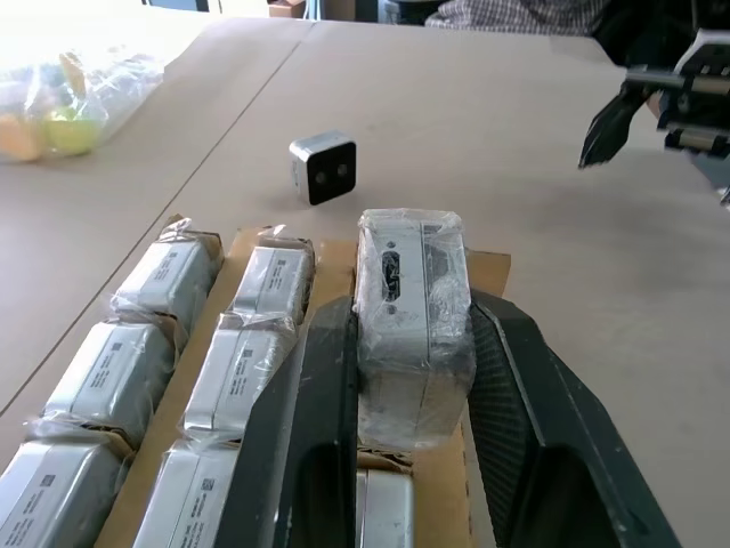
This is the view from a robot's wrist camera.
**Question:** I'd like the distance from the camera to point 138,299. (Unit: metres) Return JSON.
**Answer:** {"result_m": 0.168}

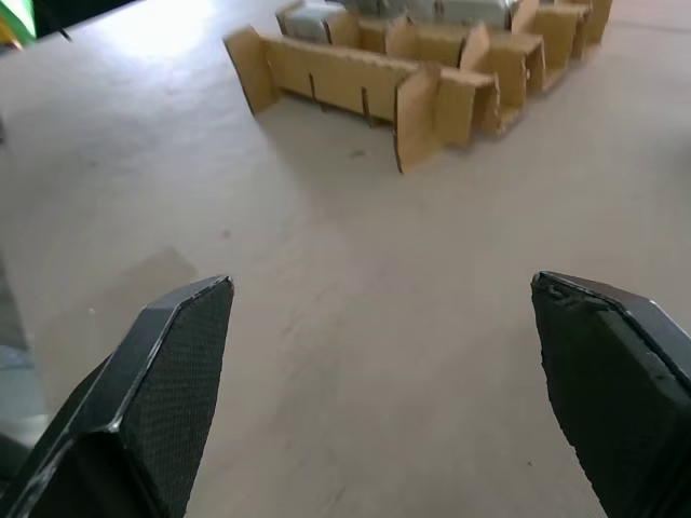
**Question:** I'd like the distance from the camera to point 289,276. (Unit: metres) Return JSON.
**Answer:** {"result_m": 0.178}

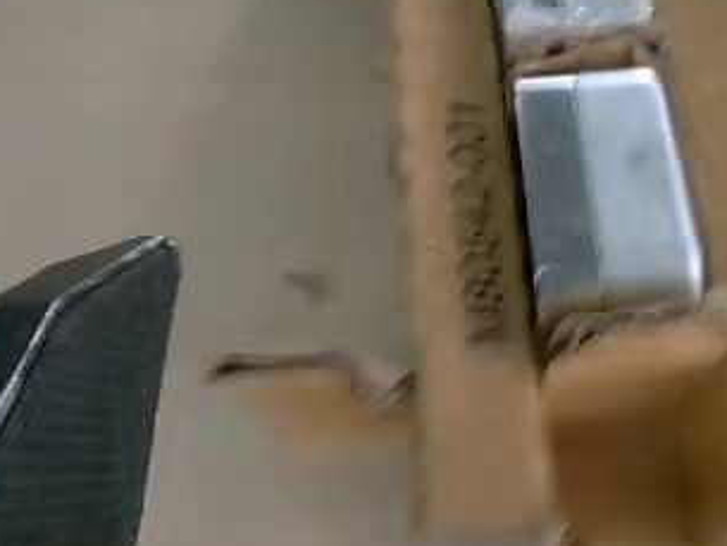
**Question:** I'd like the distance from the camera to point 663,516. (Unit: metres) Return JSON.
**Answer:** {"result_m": 0.134}

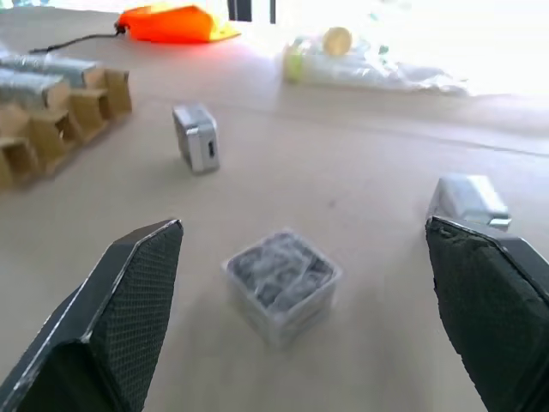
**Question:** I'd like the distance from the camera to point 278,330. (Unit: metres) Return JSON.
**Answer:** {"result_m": 0.130}

